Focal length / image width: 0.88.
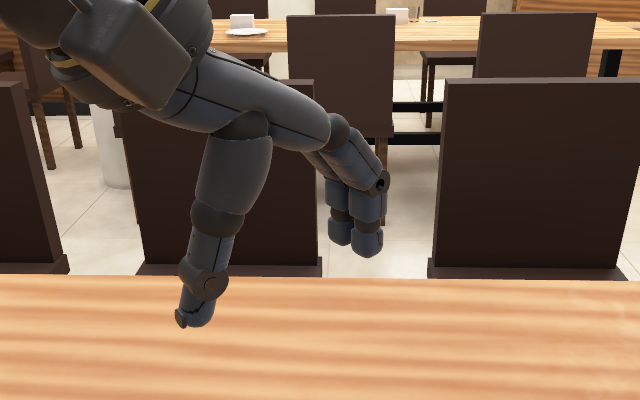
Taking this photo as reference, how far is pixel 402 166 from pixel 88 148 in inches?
78.15

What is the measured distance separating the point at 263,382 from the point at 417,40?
2333 millimetres

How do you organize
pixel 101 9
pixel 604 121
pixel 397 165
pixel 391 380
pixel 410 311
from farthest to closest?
pixel 397 165, pixel 604 121, pixel 410 311, pixel 391 380, pixel 101 9

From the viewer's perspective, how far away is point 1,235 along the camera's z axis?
1.376 metres

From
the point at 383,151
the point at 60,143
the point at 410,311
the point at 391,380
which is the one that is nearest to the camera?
the point at 391,380

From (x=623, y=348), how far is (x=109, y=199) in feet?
8.680

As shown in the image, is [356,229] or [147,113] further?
[356,229]

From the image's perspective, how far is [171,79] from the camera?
145 mm

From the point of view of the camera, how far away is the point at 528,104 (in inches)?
46.37

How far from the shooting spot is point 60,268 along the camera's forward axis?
1413mm

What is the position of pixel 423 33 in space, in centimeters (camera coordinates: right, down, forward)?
(52.6, -84.7, 289.0)

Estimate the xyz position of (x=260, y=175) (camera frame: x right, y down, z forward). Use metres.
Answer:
(-0.025, -0.010, 0.235)

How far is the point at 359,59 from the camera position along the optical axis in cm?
224.2

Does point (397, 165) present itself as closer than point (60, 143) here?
Yes

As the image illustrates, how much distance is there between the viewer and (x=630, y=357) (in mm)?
675

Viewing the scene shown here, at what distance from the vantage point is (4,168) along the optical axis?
1300mm

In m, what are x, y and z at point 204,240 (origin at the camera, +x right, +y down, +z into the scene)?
(-0.049, 0.017, 0.242)

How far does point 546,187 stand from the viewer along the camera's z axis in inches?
49.35

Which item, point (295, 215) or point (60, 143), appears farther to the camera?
point (60, 143)

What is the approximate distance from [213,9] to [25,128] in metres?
2.931

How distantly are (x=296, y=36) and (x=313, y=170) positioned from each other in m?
1.114

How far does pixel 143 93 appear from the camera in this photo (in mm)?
140

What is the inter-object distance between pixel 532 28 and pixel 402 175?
3.751 ft
